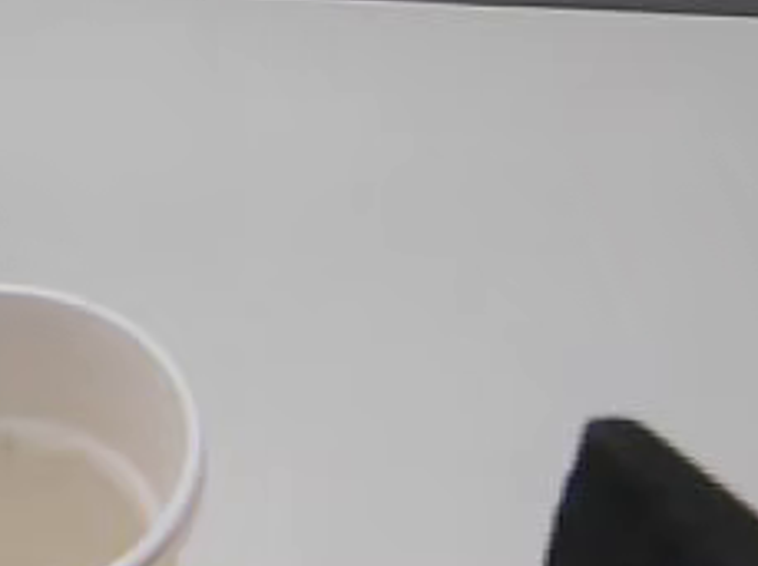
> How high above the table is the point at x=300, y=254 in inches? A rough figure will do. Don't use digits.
Zero inches.
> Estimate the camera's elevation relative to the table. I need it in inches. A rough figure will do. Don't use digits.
Ten inches.
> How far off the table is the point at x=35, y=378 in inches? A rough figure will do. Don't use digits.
Three inches.
